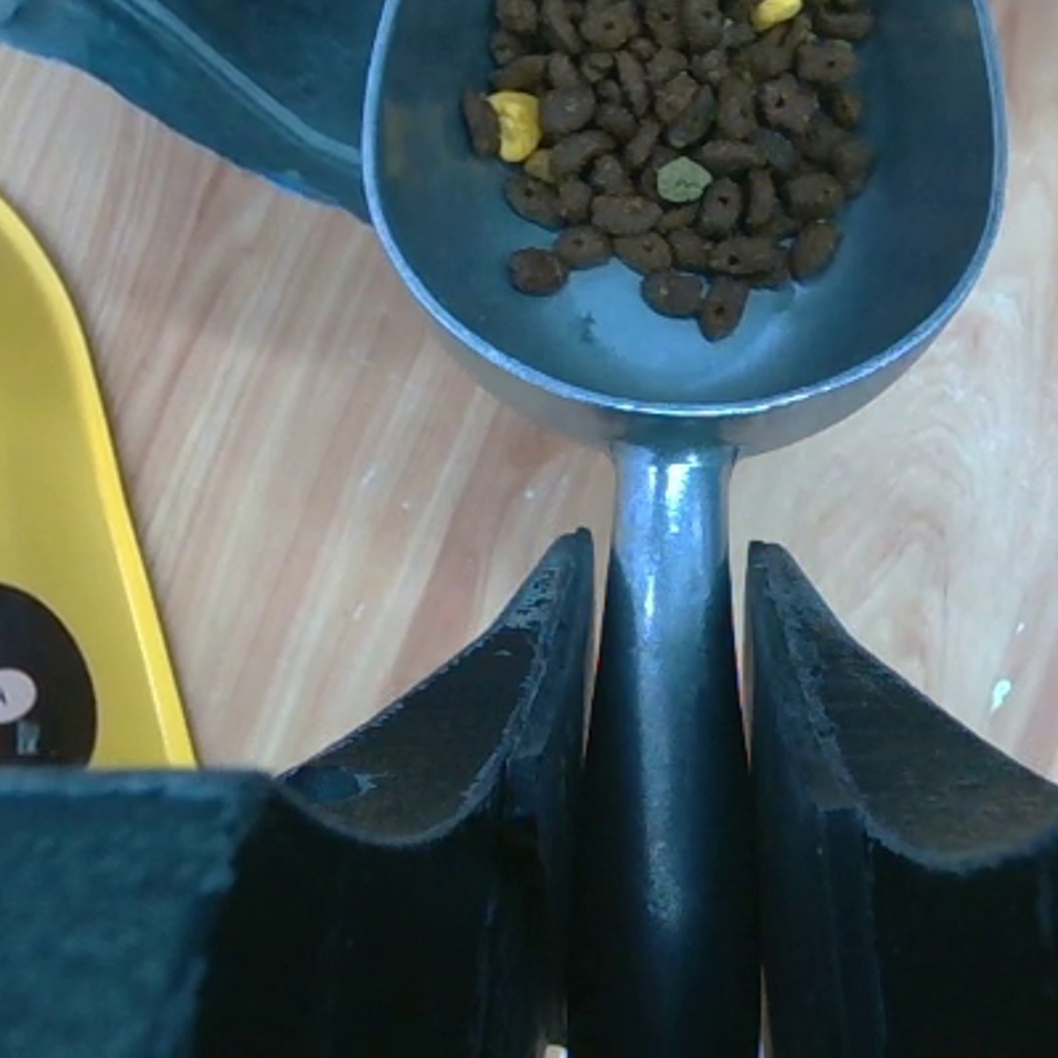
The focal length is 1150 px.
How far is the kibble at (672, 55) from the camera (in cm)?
17.3
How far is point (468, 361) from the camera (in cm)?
13.7
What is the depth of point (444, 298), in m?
0.143
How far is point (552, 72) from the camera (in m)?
0.171
